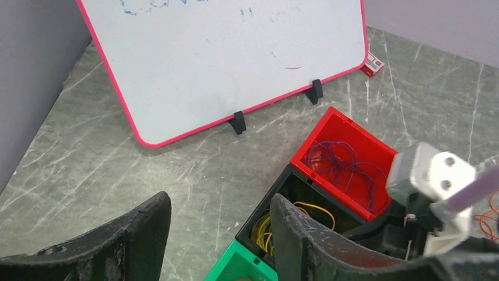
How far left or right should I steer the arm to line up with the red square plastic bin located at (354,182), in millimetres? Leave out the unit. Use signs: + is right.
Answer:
+201
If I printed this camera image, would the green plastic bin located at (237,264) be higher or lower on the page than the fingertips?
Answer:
lower
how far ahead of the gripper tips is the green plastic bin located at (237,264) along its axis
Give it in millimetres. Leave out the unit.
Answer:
45
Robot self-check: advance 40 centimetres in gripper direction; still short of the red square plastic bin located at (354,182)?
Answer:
nope
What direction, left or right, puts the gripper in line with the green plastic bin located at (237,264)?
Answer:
right
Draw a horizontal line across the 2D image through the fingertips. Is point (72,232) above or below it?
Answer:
below
